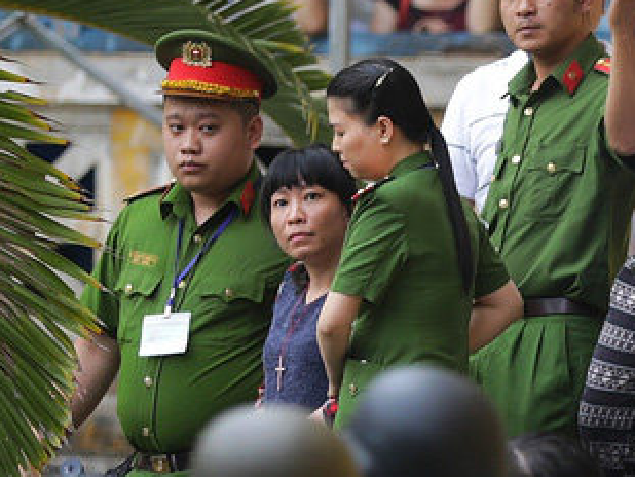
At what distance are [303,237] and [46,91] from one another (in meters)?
6.73

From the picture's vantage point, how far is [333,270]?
32.0 ft

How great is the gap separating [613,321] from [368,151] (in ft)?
3.19

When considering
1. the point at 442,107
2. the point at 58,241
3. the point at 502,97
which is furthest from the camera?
the point at 442,107

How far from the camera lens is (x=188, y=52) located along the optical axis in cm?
1061

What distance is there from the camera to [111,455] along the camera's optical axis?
15.6 metres

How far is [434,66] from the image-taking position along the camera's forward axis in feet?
53.0

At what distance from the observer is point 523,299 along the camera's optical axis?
10.4 meters

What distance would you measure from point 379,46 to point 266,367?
6.86 metres

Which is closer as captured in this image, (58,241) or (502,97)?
(58,241)

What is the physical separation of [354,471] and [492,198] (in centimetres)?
571

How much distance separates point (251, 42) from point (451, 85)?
169 inches

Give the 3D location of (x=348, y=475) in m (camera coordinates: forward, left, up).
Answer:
(4.92, -0.03, -0.25)

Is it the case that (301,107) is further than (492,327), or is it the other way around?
(301,107)

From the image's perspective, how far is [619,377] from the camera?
10091 mm

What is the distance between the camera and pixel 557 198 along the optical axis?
1038 centimetres

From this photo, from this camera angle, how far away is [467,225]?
944 cm

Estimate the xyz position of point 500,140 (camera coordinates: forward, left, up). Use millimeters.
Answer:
(10942, -430, 230)

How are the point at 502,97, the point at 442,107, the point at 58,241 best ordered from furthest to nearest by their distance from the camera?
1. the point at 442,107
2. the point at 502,97
3. the point at 58,241

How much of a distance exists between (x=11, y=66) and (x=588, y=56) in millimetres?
5545

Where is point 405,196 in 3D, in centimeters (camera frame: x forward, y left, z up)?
(923, -18, 8)

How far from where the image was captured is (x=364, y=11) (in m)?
17.3
